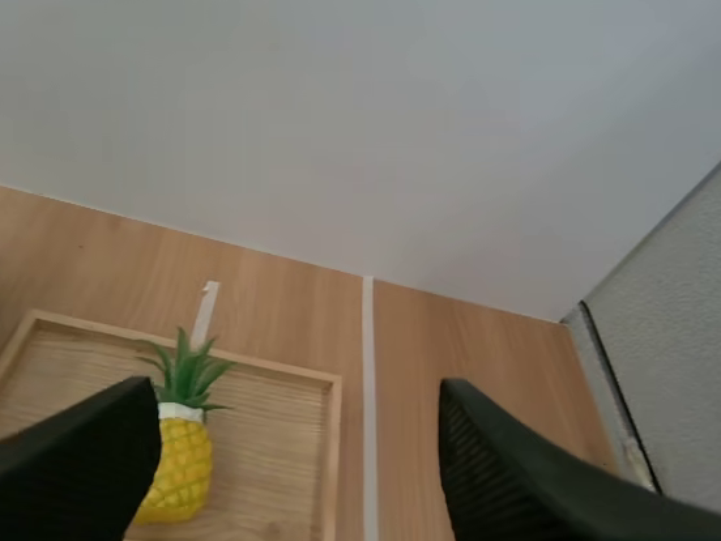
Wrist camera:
Input: How much distance separates the camera from the surface at (387, 80)? I need it in mm.
Output: 411
Input: The surface at (455, 441) and the surface at (114, 284): how much farther off is the second one? I need it in mm.
Output: 362
Input: What's the distance from my viewpoint to the surface at (579, 448)? I need it in mm.
Output: 519
Input: How far are the surface at (217, 480) and the surface at (579, 448) from each other? I need it in mm.
Output: 361
